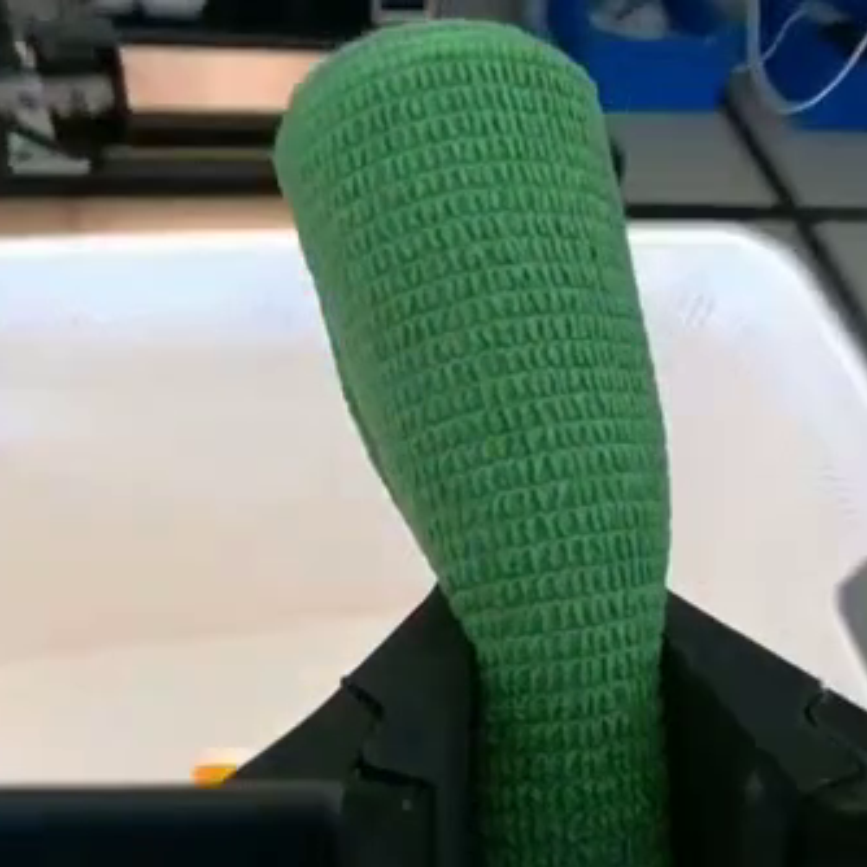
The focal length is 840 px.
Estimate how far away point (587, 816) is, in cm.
8.5
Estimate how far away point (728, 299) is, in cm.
25.9
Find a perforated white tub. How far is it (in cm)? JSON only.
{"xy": [29, 559], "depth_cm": 30.7}
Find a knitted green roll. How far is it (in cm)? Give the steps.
Location: (445, 141)
Edge pixels: (404, 512), (663, 445)
Apparent span = √((663 - 404)² + (512 - 445)²) = 268 px
True span ≈ 2.9 cm
Depth = focal length × true span / apparent span = 840 × 2.9 / 268 = 9.1 cm
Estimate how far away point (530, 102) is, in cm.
8.8
